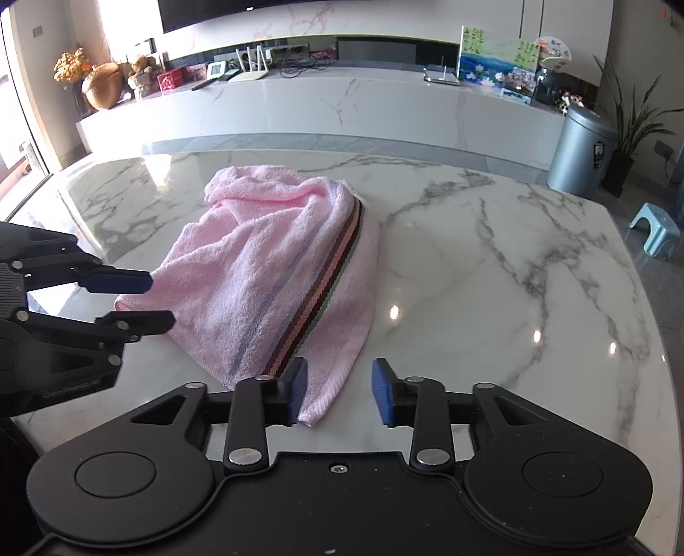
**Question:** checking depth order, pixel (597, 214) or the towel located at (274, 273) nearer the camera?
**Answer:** I'd say the towel located at (274, 273).

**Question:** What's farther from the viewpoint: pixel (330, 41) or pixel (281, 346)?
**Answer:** That would be pixel (330, 41).

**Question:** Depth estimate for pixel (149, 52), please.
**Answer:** Pixel (149, 52) sits about 1179 millimeters away.

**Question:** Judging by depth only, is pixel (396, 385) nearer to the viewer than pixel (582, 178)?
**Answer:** yes

